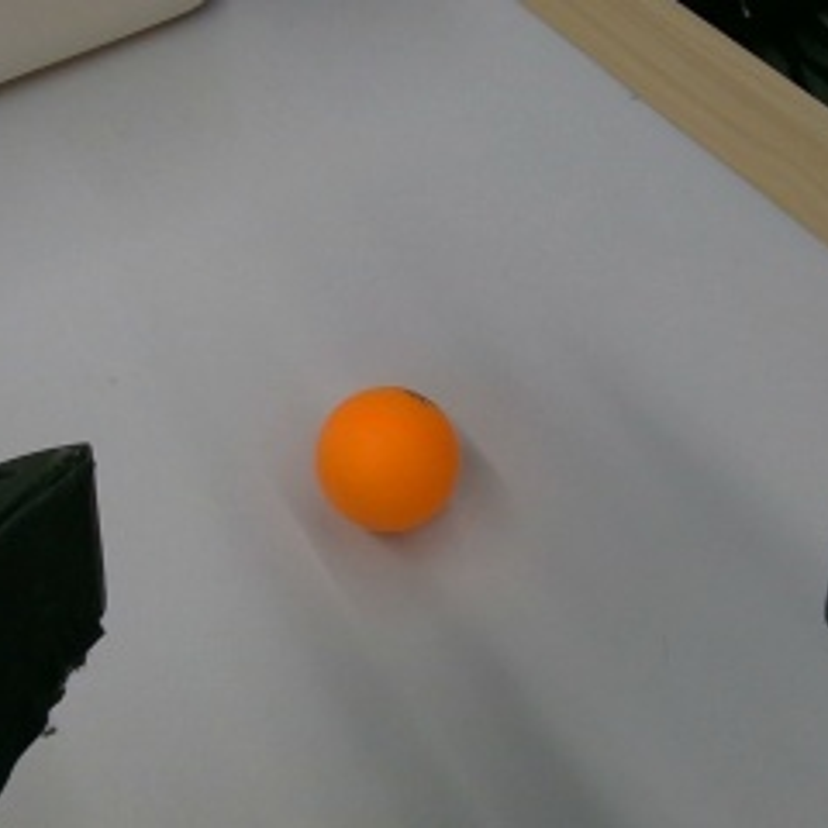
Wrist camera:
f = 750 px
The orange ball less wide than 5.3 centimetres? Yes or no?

Yes

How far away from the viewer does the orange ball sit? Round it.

19 centimetres or so.

